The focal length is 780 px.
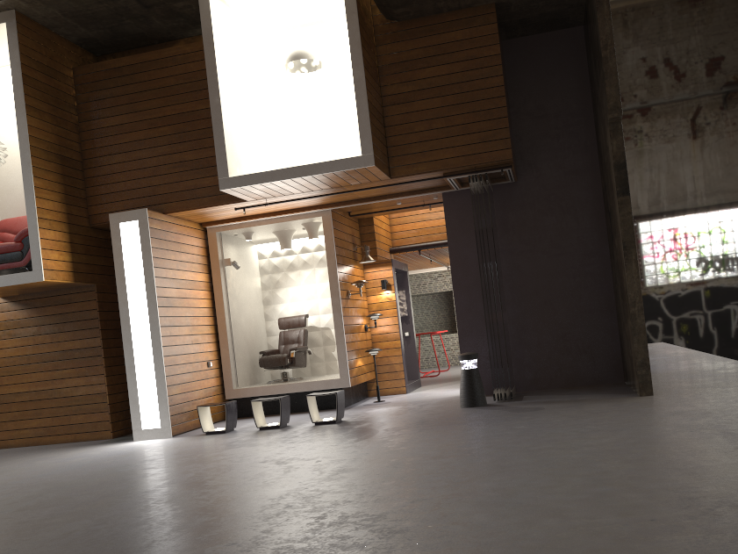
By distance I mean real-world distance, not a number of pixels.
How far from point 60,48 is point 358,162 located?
4.93 metres

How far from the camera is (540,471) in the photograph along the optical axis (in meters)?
5.22

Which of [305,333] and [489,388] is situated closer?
[489,388]

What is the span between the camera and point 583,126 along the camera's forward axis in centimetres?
1111

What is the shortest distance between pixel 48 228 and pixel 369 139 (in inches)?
174

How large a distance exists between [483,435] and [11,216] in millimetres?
8060

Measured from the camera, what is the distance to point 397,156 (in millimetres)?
10272

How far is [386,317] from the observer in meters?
13.3

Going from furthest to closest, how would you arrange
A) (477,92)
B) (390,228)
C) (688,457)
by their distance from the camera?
(390,228) > (477,92) > (688,457)

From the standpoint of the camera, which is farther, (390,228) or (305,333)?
(390,228)

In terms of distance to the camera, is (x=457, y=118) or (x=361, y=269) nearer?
(x=457, y=118)

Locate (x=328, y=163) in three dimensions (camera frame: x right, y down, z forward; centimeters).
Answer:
(-49, -136, 951)

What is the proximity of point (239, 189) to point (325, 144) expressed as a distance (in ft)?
6.36

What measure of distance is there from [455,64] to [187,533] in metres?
7.35

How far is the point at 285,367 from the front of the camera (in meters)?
13.0

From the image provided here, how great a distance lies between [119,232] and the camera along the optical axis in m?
10.6

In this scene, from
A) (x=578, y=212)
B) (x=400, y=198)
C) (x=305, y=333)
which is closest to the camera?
(x=578, y=212)

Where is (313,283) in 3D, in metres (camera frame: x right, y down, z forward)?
(-0.96, 0.11, 13.54)

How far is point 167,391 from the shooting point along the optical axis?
10367 millimetres

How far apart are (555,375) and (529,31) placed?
16.0 ft

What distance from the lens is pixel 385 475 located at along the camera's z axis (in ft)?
18.8

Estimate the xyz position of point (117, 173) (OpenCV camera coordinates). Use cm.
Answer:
(-357, -146, 1122)

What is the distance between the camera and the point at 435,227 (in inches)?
573
